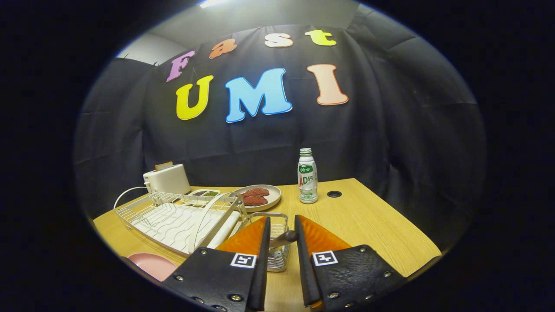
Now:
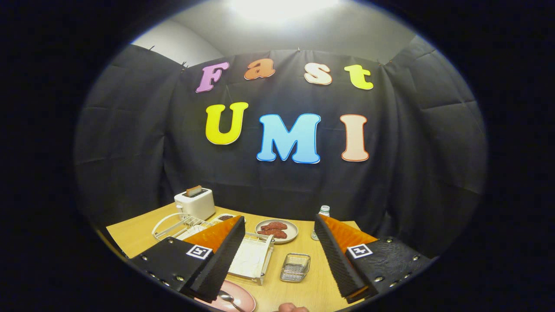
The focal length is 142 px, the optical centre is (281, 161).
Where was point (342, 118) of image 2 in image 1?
[309, 68]
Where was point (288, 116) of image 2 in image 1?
[253, 76]
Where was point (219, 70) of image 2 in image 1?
[186, 58]
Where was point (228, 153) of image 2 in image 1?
[198, 126]
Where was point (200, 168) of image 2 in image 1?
[174, 149]
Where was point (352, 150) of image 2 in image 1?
[327, 94]
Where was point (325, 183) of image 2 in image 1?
[306, 135]
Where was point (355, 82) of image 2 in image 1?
[317, 41]
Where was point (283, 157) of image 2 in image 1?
[253, 113]
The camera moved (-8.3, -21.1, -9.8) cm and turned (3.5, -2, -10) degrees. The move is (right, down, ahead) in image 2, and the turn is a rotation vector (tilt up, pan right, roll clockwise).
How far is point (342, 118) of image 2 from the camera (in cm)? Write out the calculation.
In image 1: (309, 68)
Lens distortion: too large to triangulate
Estimated depth ~ 70.9 cm
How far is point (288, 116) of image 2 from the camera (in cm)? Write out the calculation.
In image 1: (253, 76)
Lens distortion: too large to triangulate
Estimated depth ~ 75.0 cm
